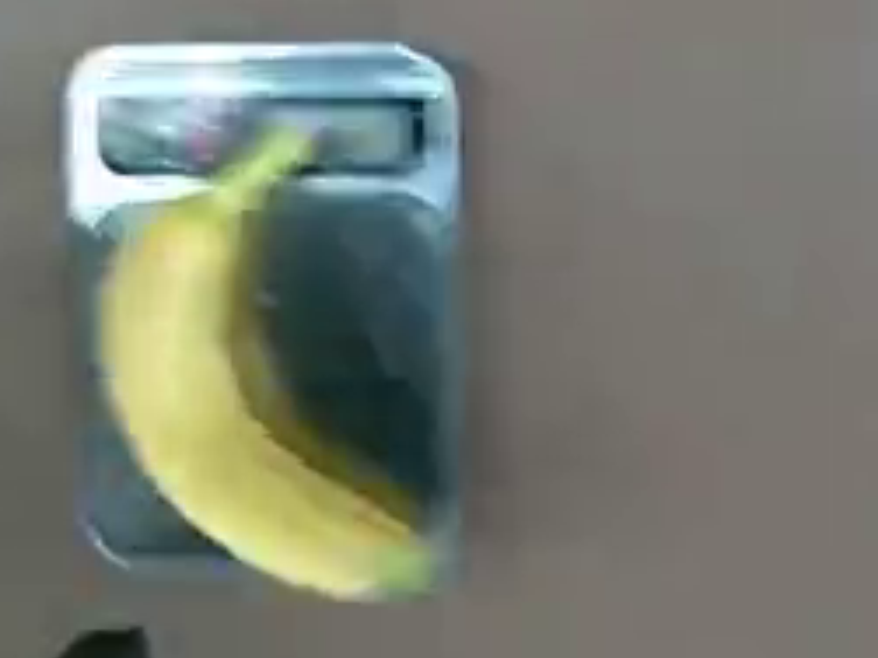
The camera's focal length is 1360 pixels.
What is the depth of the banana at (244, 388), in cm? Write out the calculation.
Real span: about 14.5 cm
Edge pixels: (187, 196), (303, 584)
Span in pixels = sqrt((303 - 187)^2 + (584 - 196)^2) = 405 px
Distance from the camera = focal length * real span / span in pixels = 1360 * 14.5 / 405 = 48.7 cm
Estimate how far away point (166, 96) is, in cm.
52.9
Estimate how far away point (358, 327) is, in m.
0.52
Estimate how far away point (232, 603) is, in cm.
54.4
